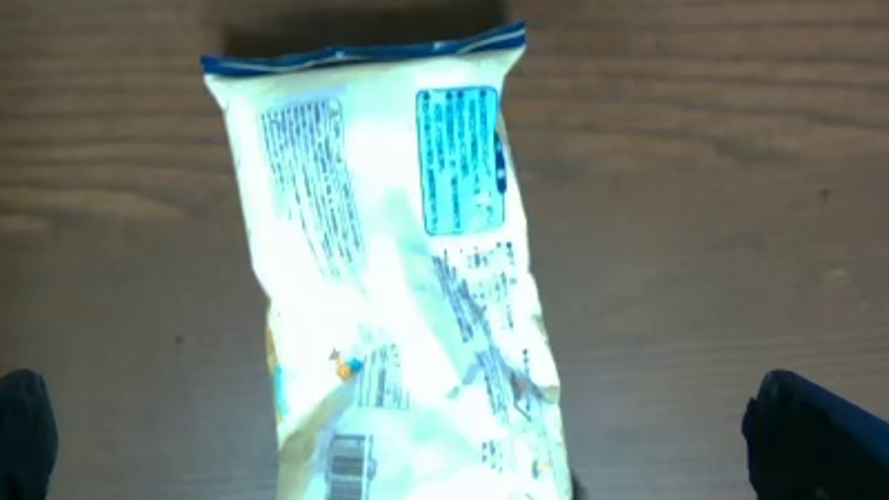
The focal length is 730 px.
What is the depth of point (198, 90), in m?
0.328
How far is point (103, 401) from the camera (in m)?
0.313
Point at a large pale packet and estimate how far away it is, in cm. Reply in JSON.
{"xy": [425, 476], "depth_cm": 26.7}
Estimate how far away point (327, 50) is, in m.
0.330
